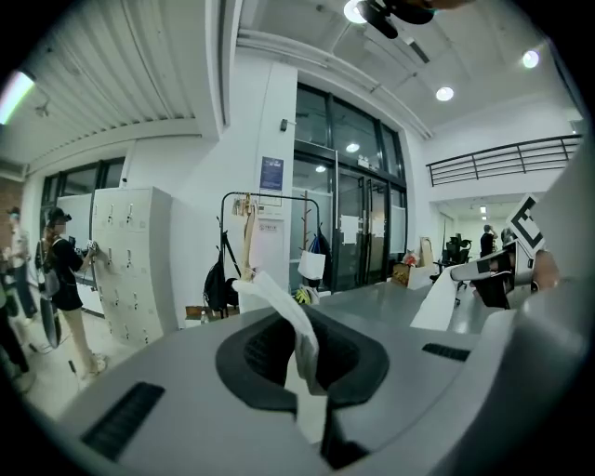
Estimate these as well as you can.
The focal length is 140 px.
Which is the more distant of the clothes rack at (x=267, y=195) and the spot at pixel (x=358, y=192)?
The spot at pixel (x=358, y=192).

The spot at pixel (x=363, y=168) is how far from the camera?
Looks like 2.72 m.

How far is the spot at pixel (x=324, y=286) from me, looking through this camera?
2.62 m.

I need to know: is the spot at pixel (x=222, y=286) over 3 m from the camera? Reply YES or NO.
NO

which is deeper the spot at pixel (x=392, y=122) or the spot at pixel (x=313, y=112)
The spot at pixel (x=392, y=122) is deeper.

